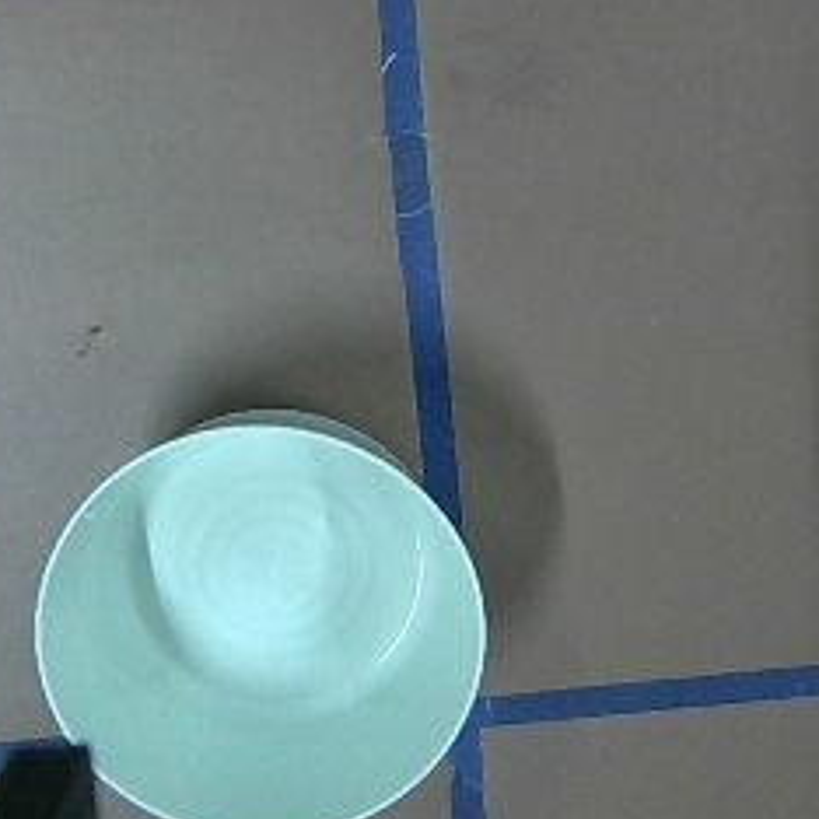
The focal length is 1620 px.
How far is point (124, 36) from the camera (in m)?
0.44
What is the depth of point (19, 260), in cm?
45.2
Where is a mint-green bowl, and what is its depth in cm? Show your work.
Pixel: (257, 607)
Endpoints: (124, 466), (395, 796)
Span in the image = √((395 − 124)² + (796 − 466)²) = 427 px
Actual span ≈ 11.7 cm
Distance from the camera = focal length × actual span ÷ span in the image = 1620 × 11.7 ÷ 427 = 44.4 cm
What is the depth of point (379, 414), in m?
0.46
